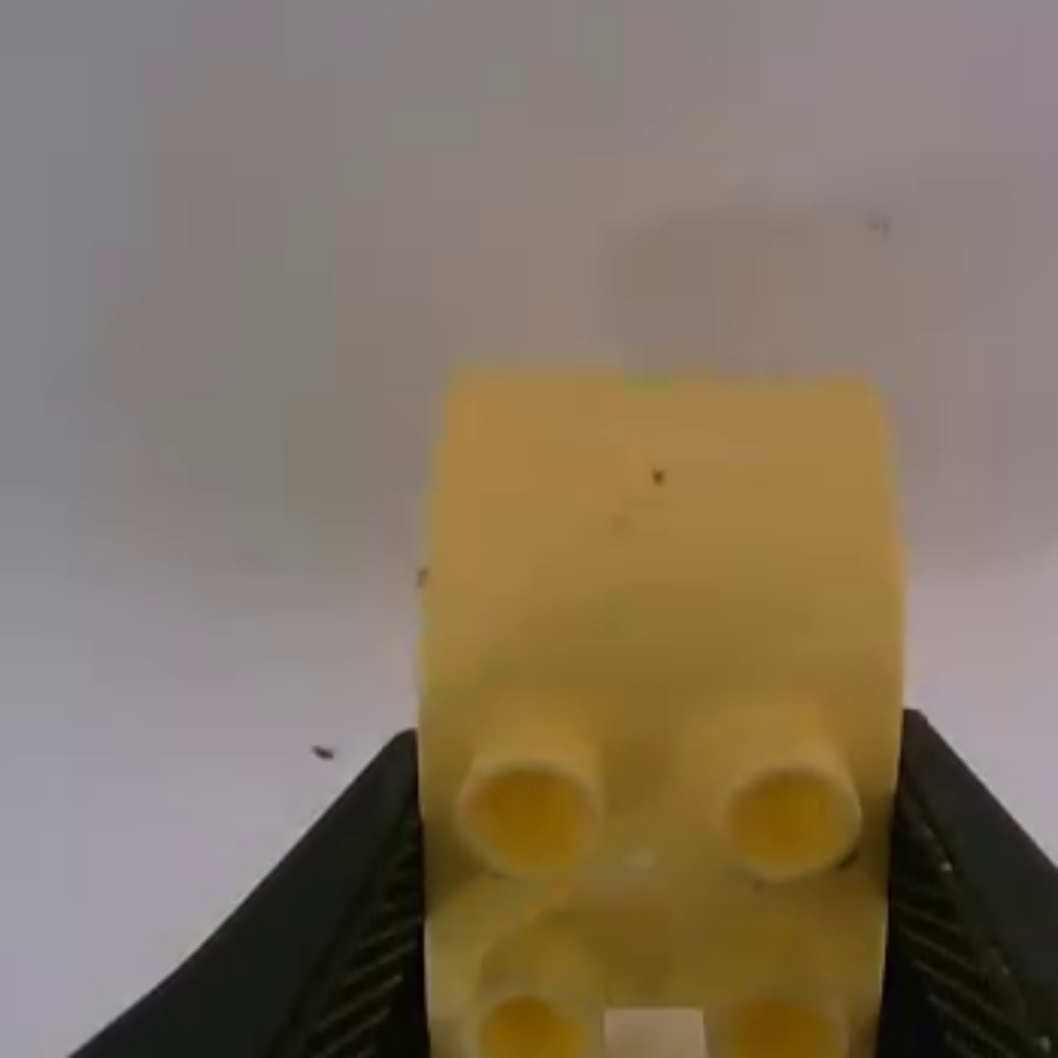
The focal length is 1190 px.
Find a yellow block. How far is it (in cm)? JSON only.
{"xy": [662, 595], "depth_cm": 8.0}
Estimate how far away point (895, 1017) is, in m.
0.08
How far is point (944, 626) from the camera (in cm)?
13.3
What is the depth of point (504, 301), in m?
0.10
